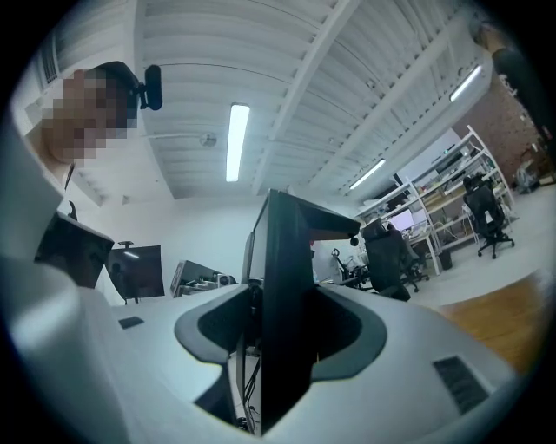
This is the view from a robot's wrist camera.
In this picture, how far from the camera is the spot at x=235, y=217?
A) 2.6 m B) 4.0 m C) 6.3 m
A
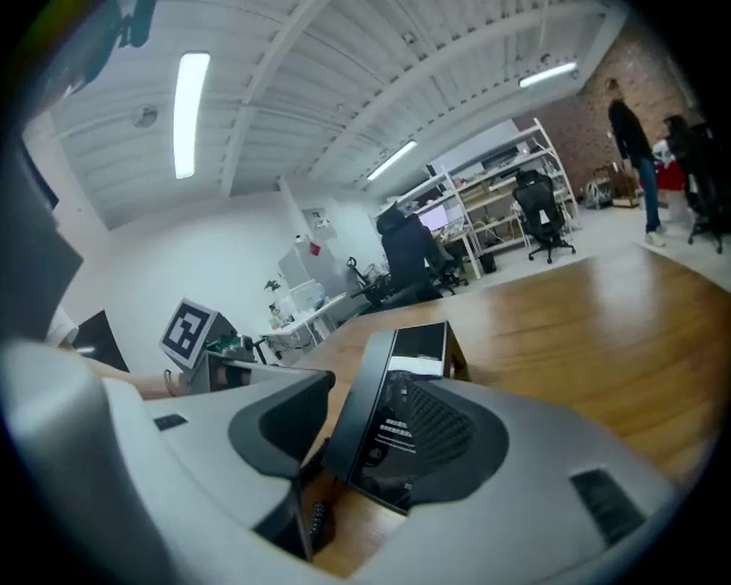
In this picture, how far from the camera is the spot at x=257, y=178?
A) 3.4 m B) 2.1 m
B
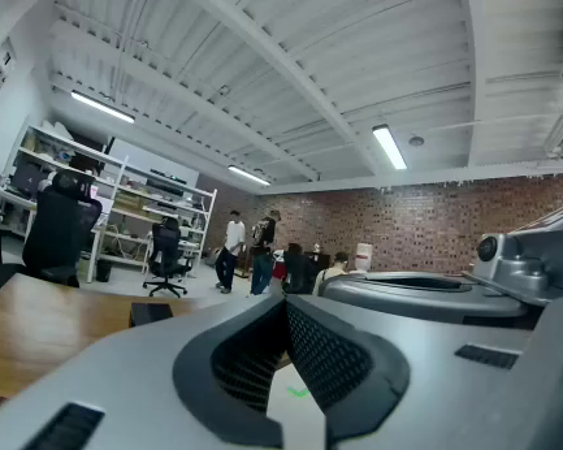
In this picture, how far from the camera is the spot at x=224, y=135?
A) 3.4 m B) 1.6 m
A
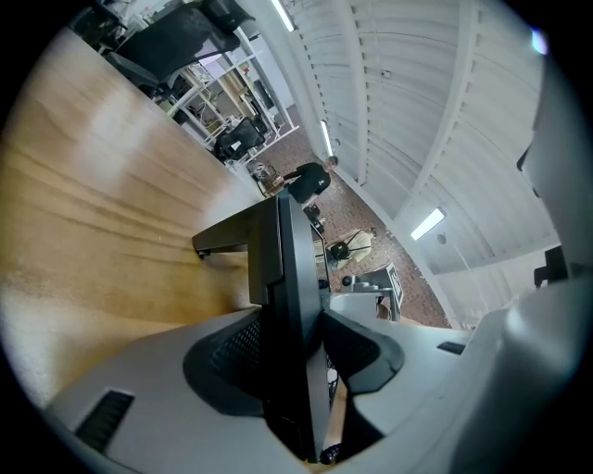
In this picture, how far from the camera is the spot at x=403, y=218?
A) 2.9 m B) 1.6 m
A
